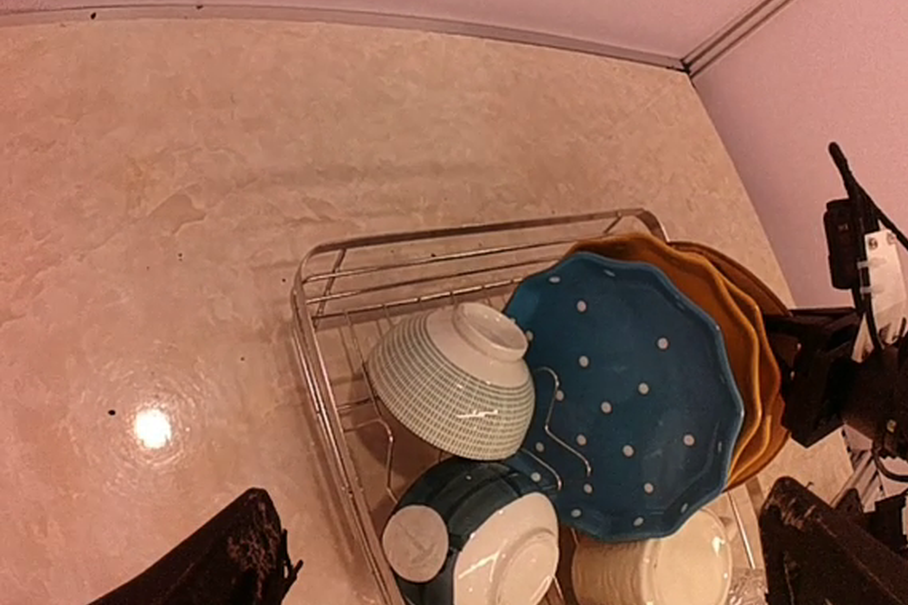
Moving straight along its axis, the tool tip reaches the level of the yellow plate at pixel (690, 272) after 23.7 centimetres.
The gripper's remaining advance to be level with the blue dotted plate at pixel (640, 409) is 19.7 centimetres.
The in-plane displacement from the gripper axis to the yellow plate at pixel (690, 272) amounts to 11.2 centimetres right and 8.1 centimetres down.
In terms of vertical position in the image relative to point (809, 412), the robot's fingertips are further down.
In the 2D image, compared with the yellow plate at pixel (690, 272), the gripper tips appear lower.
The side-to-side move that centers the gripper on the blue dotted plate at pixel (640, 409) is 8.1 centimetres right.
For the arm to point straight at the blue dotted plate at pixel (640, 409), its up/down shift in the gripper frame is 15.8 centimetres down.
